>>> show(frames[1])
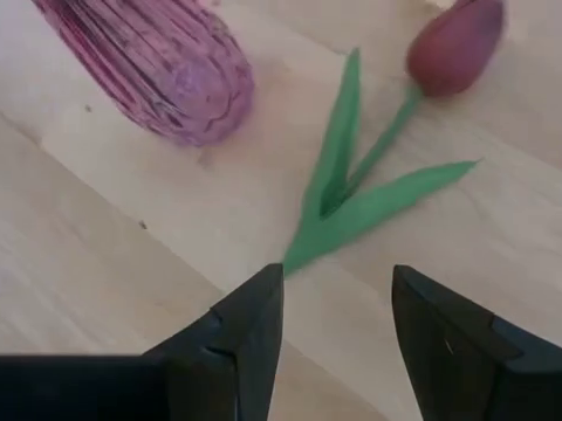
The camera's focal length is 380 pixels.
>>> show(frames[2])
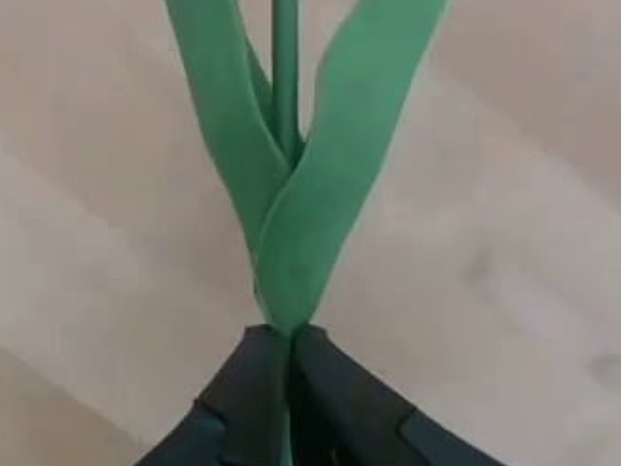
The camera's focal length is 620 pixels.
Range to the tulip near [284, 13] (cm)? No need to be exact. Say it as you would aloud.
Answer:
Seventeen centimetres
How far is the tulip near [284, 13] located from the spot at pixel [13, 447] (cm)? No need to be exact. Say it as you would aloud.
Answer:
Fourteen centimetres
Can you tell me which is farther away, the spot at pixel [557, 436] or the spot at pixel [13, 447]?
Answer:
The spot at pixel [557, 436]
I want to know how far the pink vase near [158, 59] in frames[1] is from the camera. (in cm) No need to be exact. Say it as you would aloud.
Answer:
Sixteen centimetres
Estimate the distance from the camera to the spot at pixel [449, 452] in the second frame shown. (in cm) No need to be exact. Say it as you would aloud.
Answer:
Seven centimetres
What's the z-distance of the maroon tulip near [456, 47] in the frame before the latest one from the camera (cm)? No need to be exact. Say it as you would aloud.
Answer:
Fifteen centimetres
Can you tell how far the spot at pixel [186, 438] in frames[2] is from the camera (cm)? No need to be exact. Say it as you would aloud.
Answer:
Six centimetres
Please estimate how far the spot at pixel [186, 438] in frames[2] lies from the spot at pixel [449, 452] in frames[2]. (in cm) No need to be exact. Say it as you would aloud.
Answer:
Three centimetres
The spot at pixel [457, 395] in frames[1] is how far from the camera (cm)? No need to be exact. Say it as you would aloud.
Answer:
Seven centimetres
